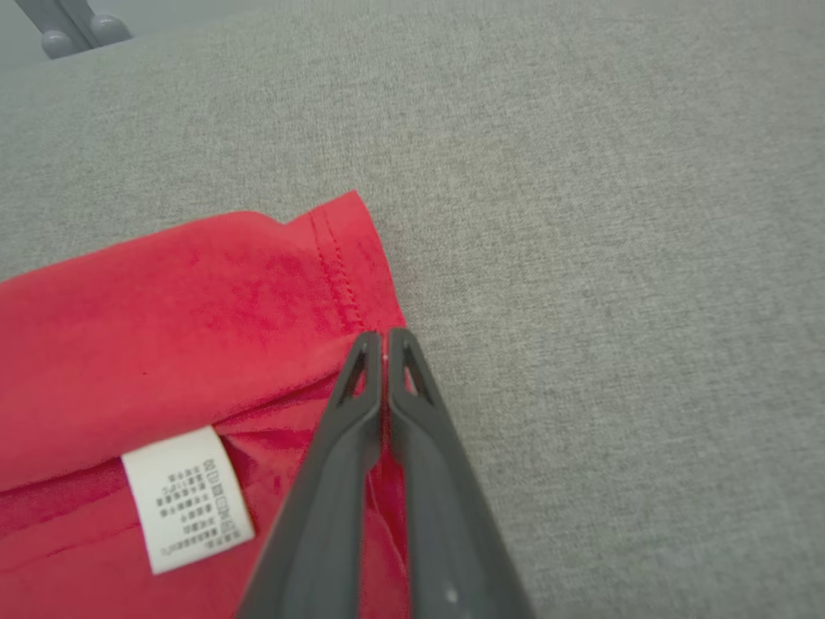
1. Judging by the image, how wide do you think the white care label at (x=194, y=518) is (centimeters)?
I'd put it at 2.5 cm.
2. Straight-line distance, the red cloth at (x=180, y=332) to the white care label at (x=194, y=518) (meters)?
Close to 0.050 m.
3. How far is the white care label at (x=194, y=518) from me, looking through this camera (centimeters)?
About 10.5 cm.
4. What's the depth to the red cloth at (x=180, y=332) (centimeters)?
Looks like 12.2 cm.
